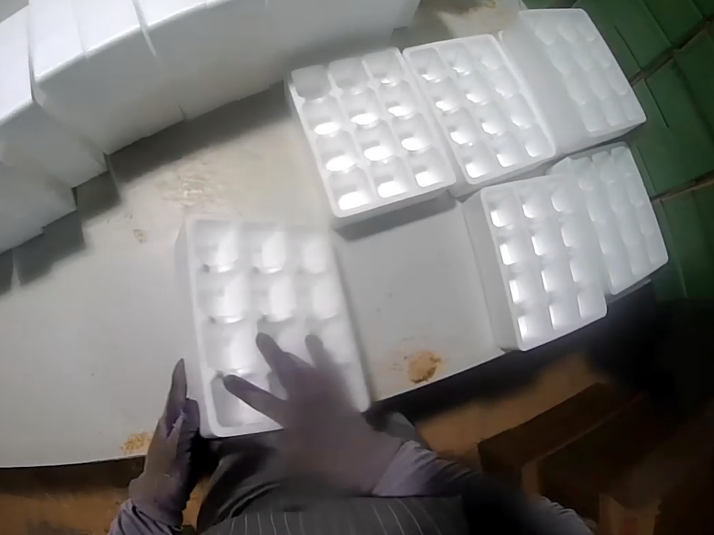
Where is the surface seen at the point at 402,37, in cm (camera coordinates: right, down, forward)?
(8.4, -39.5, 64.2)

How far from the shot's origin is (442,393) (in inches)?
55.20

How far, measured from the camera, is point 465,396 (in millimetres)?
1461

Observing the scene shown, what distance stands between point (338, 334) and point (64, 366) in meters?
0.43

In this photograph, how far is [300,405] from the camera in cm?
38.8

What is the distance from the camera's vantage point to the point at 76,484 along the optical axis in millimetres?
996

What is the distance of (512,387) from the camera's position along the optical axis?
1.52 metres

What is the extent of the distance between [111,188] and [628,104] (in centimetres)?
86.4

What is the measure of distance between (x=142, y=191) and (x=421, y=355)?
47.7 cm

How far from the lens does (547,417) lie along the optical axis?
1375mm

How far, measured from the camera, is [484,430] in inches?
55.67

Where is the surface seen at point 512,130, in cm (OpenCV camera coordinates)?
(25.0, -21.3, 60.6)

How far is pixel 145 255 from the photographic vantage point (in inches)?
21.91

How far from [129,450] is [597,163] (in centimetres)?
89.1

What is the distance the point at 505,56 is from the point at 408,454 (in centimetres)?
62.1

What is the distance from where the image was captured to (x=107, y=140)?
51.1 centimetres

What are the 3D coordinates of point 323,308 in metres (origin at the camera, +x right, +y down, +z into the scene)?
(-0.038, 0.047, 0.479)

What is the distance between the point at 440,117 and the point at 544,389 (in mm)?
1373

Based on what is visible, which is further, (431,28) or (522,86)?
(431,28)
